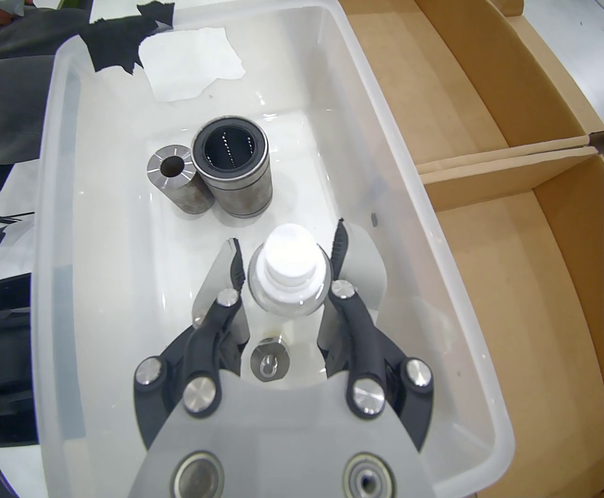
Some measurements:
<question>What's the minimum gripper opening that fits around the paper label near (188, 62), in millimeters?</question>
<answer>46</answer>
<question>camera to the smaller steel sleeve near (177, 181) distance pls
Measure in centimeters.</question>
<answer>16.3</answer>
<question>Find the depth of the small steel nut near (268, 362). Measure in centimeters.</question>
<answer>13.8</answer>
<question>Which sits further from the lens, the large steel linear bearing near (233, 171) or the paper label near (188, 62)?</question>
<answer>paper label</answer>
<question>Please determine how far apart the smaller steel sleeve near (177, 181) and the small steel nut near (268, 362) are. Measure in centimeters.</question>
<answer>13.9</answer>
